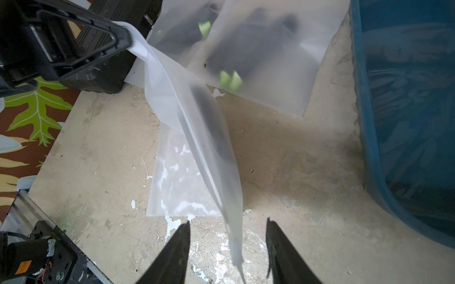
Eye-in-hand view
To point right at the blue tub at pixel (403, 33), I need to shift 10 inches to the right and 5 inches up.
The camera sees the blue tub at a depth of 9 inches.
